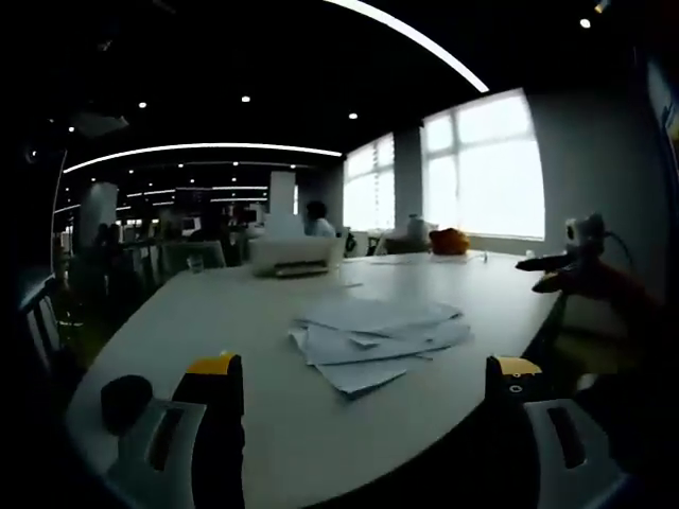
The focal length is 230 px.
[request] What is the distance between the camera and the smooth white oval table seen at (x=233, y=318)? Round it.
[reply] 17 inches.
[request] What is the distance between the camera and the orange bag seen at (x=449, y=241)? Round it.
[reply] 65 inches.
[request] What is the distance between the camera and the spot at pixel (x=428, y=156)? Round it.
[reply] 118 inches.
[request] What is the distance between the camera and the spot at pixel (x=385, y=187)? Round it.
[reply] 154 inches.
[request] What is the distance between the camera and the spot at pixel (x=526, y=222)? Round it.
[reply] 74 inches.
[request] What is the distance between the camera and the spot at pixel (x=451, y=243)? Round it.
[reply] 65 inches.
